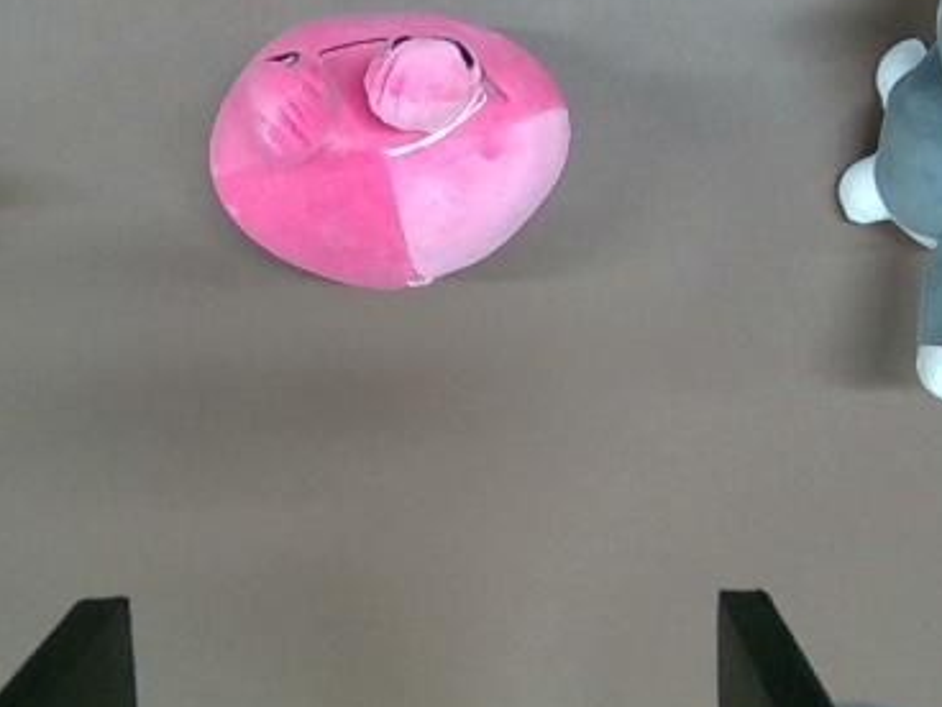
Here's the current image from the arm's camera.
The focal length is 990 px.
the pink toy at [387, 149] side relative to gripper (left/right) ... Left
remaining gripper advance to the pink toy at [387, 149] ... 12.2 inches
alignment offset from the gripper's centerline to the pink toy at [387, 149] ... Left 1.4 inches and up 2.8 inches
